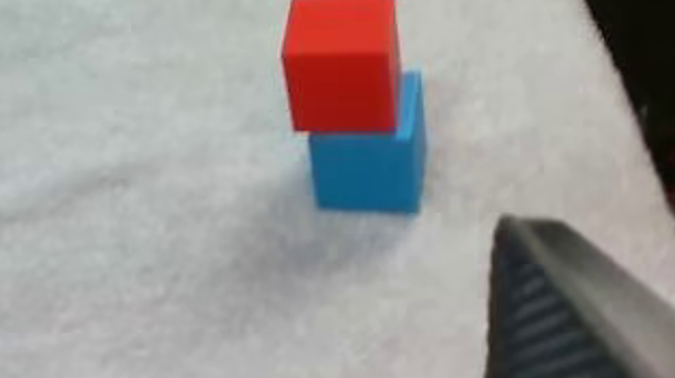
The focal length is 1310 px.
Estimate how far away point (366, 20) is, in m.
0.480
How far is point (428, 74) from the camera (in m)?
0.565
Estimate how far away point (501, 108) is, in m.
0.542
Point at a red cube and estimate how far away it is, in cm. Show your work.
Pixel: (338, 33)
Edge pixels: (284, 61), (398, 61)
Size in pixels = 398 - 284 = 114 px
Real size ≈ 4.0 cm
Depth = focal length * real size / size in pixels = 1310 * 4.0 / 114 = 46.0 cm
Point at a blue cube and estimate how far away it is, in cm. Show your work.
Pixel: (362, 172)
Edge pixels: (310, 142), (424, 142)
Size in pixels = 424 - 310 = 114 px
Real size ≈ 4.3 cm
Depth = focal length * real size / size in pixels = 1310 * 4.3 / 114 = 49.4 cm
